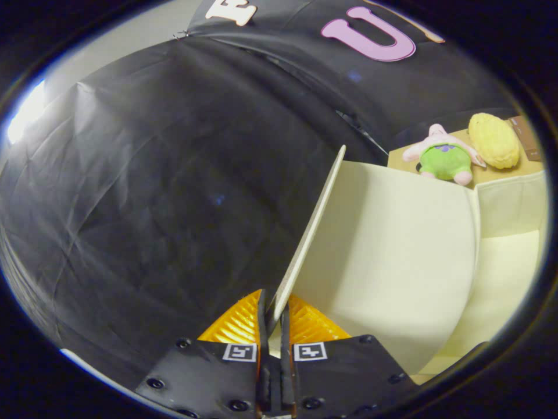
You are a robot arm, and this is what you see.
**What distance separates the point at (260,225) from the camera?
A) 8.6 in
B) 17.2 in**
B

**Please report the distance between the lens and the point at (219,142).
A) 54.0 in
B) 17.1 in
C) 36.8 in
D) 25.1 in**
B

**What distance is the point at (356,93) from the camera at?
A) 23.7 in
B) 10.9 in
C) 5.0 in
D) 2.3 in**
A

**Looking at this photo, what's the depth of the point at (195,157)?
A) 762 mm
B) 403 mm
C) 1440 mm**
B

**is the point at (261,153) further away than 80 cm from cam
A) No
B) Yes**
A

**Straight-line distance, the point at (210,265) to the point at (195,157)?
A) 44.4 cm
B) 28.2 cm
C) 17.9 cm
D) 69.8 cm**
B

